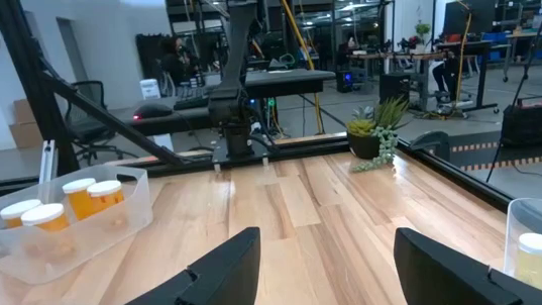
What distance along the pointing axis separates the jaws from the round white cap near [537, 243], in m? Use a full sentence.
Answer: Measured along the approach axis, the fingertips are short of the round white cap near [537, 243] by 0.151 meters.
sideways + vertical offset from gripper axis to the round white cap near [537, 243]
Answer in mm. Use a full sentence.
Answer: To line the gripper up with the round white cap near [537, 243] in its own frame, it should move 197 millimeters right and 94 millimeters down.
